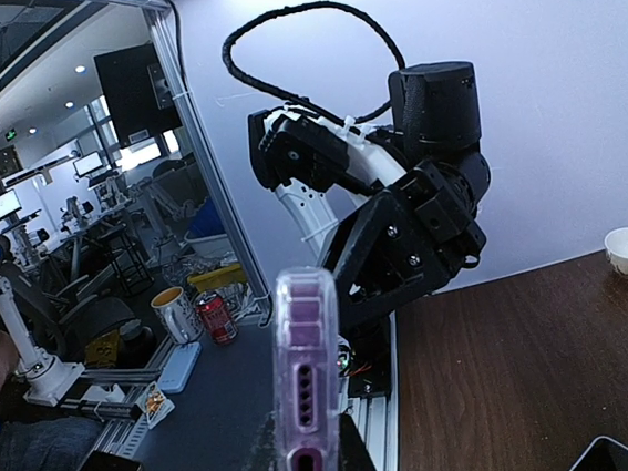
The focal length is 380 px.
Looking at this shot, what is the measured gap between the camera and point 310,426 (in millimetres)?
61

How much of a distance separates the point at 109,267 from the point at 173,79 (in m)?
3.381

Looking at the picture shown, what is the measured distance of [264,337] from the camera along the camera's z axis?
781 mm

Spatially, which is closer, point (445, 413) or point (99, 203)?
point (445, 413)

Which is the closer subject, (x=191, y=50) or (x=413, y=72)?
(x=413, y=72)

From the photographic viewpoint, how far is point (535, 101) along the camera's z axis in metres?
0.599

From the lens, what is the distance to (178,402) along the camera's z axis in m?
0.651

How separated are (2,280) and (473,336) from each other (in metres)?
1.023

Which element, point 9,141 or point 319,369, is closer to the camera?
point 319,369

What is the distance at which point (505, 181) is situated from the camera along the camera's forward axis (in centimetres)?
67.3

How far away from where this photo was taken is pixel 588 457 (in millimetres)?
304

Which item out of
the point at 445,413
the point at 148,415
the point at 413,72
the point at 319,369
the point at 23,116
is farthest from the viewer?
the point at 23,116

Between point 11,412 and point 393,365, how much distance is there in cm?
96.9

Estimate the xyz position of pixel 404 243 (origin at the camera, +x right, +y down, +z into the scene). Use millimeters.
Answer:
(51, 4, 209)

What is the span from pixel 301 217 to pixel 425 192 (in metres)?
0.346

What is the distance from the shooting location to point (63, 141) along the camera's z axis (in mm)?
3653

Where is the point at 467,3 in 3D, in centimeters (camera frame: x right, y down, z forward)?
(27.7, -41.1, 54.5)

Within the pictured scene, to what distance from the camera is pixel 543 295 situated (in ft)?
1.984

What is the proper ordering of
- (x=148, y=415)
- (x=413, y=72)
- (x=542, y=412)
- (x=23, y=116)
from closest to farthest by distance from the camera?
(x=413, y=72) → (x=542, y=412) → (x=148, y=415) → (x=23, y=116)

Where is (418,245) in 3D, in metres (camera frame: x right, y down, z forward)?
(0.059, 0.006, 0.208)

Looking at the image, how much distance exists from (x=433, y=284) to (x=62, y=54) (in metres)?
4.623

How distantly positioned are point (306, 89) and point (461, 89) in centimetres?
47.1

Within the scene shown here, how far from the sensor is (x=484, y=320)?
2.005ft
